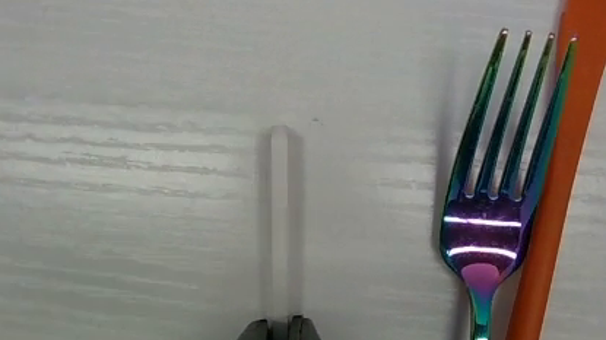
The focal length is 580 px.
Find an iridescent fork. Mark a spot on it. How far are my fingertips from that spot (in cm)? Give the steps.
Where the fingertips would meet: at (281, 332), depth ≈ 14.9 cm
Iridescent fork: at (485, 218), depth ≈ 14.2 cm
Forward = object depth - fingertip depth = 14.2 - 14.9 = -0.7 cm
Right of the fingertips ≈ 5.0 cm
Down from the fingertips ≈ -2.9 cm
Total distance = √(forward² + right² + down²) = √((-0.7)² + 5.0² + (-2.9)²) = 5.8 cm
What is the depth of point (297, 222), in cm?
14.9
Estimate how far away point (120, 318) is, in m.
0.150
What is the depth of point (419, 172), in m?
0.148
